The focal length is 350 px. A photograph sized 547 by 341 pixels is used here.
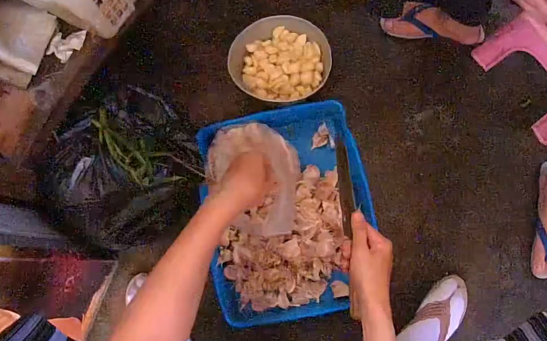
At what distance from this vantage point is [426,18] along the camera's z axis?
0.664 meters

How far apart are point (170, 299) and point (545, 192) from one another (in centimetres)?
73.5

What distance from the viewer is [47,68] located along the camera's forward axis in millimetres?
475

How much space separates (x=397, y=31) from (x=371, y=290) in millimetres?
554

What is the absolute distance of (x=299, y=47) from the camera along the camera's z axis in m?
0.642

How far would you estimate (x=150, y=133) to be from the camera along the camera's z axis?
0.549 metres

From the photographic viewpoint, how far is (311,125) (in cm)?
63.9

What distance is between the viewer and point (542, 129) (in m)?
0.617

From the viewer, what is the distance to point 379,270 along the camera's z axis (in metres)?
0.406

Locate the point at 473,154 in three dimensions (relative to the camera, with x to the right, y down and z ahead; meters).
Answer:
(0.419, -0.045, 0.642)

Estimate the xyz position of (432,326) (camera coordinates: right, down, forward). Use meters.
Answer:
(0.276, 0.262, 0.506)

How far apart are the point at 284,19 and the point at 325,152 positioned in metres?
0.283

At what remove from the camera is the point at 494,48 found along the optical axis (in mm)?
650

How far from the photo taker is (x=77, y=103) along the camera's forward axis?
488mm

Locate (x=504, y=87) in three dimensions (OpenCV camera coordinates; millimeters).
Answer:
(529, -212, 657)
